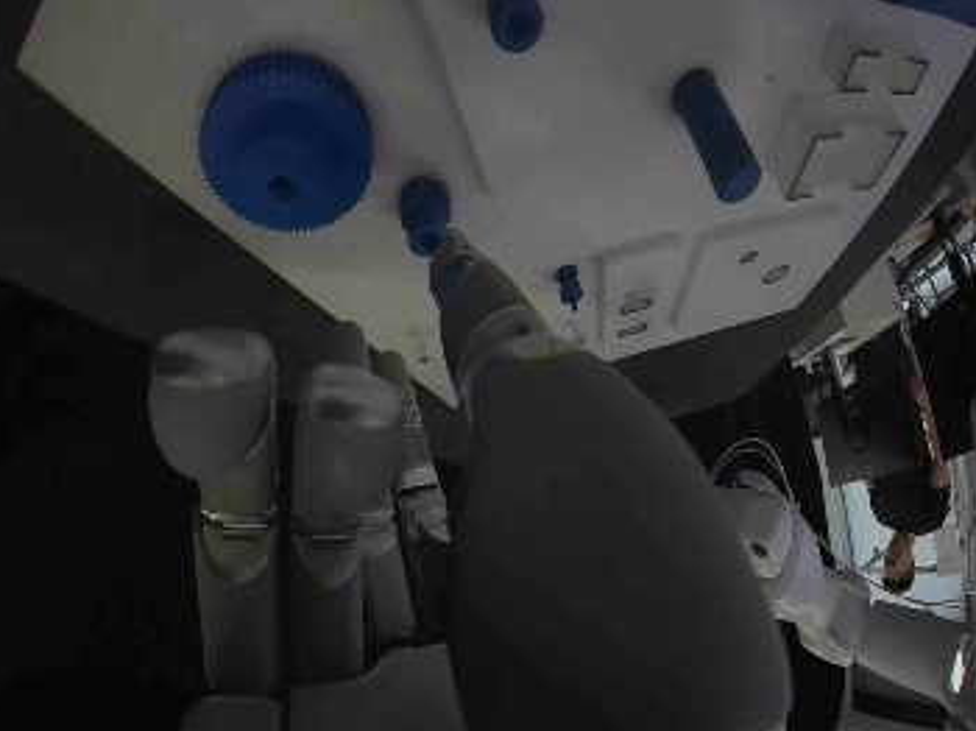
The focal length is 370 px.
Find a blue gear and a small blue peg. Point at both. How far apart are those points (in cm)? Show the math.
Blue gear: pixel (288, 138), depth ≈ 9.2 cm
Small blue peg: pixel (425, 207), depth ≈ 13.9 cm
Offset in the image plane ≈ 3.6 cm
Depth offset = 13.9 - 9.2 = 4.7 cm
Distance = √(offset in the image plane² + depth offset²) = √(3.6² + 4.7²) = 5.9 cm
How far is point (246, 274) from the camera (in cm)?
16.9
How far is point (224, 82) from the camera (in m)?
0.083
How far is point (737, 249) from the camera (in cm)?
19.8
